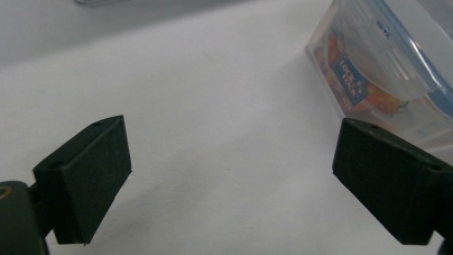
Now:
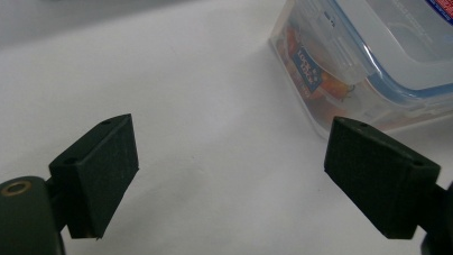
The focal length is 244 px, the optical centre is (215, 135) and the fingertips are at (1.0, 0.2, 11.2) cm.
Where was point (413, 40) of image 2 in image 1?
out of view
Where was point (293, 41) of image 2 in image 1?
[335, 50]
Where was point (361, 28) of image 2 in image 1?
[420, 39]
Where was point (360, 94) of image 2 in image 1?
[415, 111]
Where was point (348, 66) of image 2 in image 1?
[403, 81]
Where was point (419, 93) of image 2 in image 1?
out of view
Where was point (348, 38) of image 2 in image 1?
[404, 50]
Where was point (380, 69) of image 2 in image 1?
[443, 85]
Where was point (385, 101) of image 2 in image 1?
[446, 119]
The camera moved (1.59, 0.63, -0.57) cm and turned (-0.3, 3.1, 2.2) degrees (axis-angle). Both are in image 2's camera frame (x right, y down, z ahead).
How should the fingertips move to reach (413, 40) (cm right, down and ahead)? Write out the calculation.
Match in image 1: out of view, so can't triangulate
Depth: about 14.1 cm
Right of the camera = (x - centre x) * depth / focal length = (413 - 215) * 14.1 / 244 = 11.4 cm
Down from the camera = (y - centre y) * depth / focal length = (40 - 135) * 14.1 / 244 = -5.5 cm
From the fingertips = (right, down, depth) - fingertips = (11.4, -5.5, 14.1) - (1.0, 0.2, 11.2) = (10.4, -5.7, 2.9) cm
Is that point where the fingertips would close? no
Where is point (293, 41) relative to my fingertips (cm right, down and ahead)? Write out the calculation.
Match in image 1: (335, 50)
Lens distortion: small
Without the rotation = (335, 50) rotated by (0.3, -3.1, -2.2) degrees = (316, 46)
Disparity in x = 316 - 293 = 23 px
Pixels from centre = 316 - 215 = 101 px
Depth = (focal length * move right - pixels from centre * move ahead) / disparity = (244 * 1.59 - 101 * (-0.57)) / 23 = (387.96 - (-57.57)) / 23 = 445.53 / 23 = 19.4 cm
Right of the camera = (x - centre x) * depth / focal length = (293 - 215) * 19.4 / 244 = 6.2 cm
Down from the camera = (y - centre y) * depth / focal length = (41 - 135) * 19.4 / 244 = -7.5 cm
From the fingertips = (right, down, depth) - fingertips = (6.2, -7.5, 19.4) - (1.0, 0.2, 11.2) = (5.2, -7.7, 8.2) cm
Is that point where the fingertips would close? no
